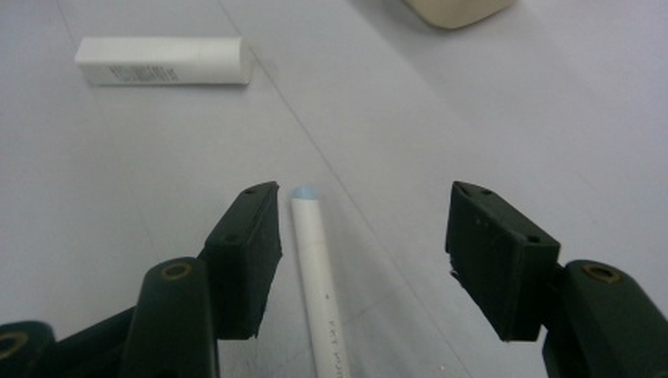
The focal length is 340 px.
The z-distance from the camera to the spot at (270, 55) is 20 cm.
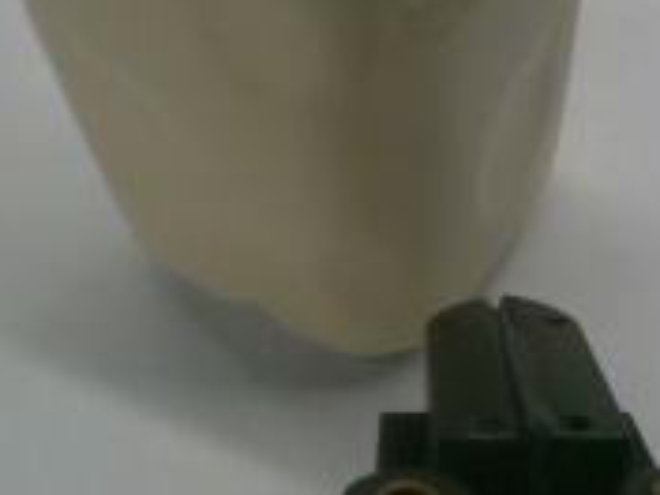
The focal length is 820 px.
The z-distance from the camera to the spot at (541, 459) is 7 cm.
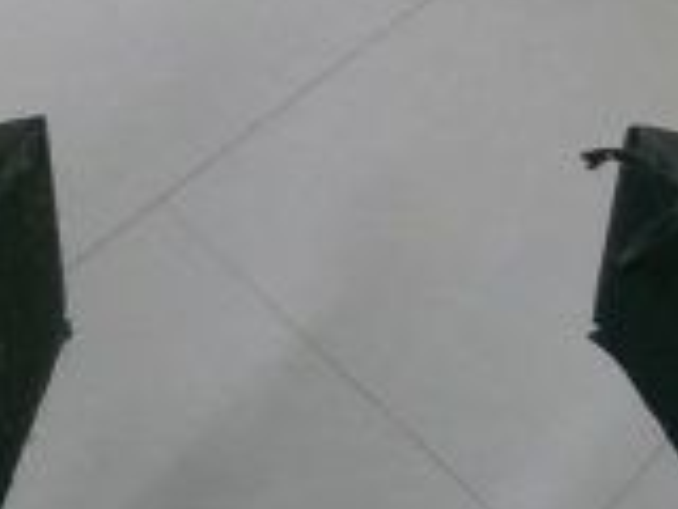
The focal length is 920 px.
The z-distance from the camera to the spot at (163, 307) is 16 cm.
